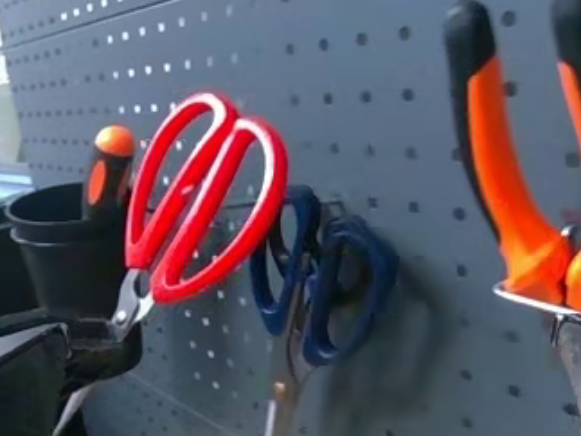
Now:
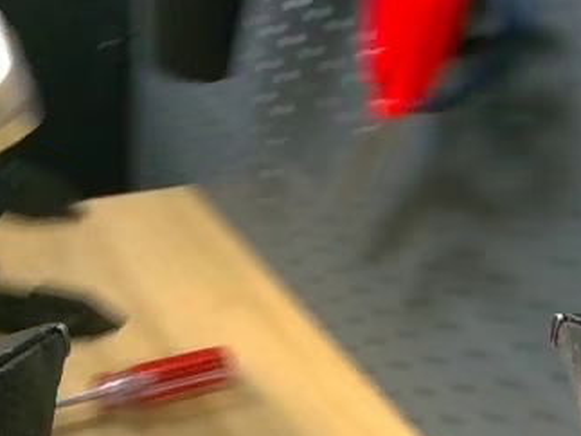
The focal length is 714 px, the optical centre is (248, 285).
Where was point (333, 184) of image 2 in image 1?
[262, 435]
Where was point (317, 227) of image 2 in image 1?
out of view
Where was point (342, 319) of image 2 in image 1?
out of view
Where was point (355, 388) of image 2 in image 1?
out of view
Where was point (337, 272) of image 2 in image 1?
out of view
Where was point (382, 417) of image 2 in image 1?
out of view
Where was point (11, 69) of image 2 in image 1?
out of view
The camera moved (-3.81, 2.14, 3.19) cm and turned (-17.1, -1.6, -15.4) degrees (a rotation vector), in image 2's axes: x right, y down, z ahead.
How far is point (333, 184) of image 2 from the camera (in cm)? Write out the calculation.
In image 1: (262, 435)
Lens distortion: small
With the camera's turn undone = (262, 435) rotated by (17.1, 1.6, 15.4) degrees = (270, 223)
Parallax in x = 270 - 333 = -63 px
Pixels from centre = 270 - 248 = 22 px
Depth = (focal length × move right - pixels from centre × move ahead) / parallax = (714 × (-3.81) - 22 × 3.19) / (-63) = (-2720.34 - 70.18) / (-63) = -2790.52 / (-63) = 44.3 cm
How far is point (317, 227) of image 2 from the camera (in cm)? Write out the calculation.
In image 1: out of view, so can't triangulate
Estimated depth ≈ 47.3 cm
